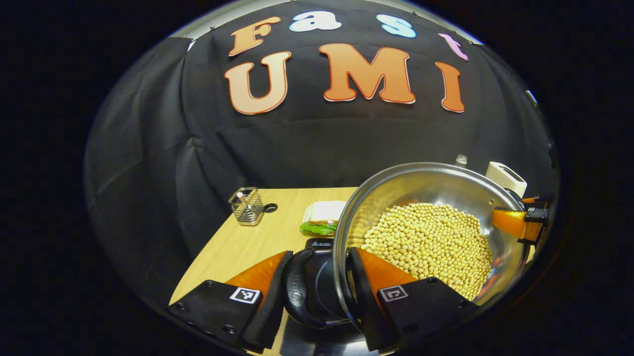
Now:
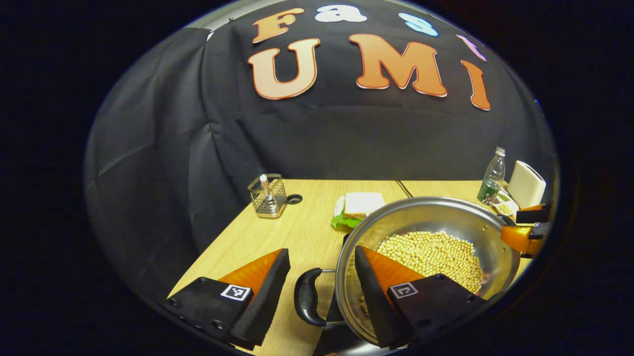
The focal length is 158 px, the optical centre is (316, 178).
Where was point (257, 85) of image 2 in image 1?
[233, 100]
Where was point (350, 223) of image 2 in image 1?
[314, 229]
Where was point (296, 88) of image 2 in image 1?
[269, 104]
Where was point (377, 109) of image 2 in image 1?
[344, 120]
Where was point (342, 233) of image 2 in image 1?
[308, 237]
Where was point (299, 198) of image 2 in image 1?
[275, 206]
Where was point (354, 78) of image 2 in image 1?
[322, 91]
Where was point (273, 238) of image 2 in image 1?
[253, 243]
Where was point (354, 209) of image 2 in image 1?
[319, 216]
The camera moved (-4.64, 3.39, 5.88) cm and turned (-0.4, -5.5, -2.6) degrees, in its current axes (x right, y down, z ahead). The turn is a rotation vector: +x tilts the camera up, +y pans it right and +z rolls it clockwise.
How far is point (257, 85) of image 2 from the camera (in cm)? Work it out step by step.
Same point in image 1: (233, 100)
Lens distortion: too large to triangulate
Estimated depth ≈ 51.2 cm
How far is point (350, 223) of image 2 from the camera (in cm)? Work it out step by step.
Same point in image 1: (314, 229)
Lens distortion: too large to triangulate
Estimated depth ≈ 32.6 cm
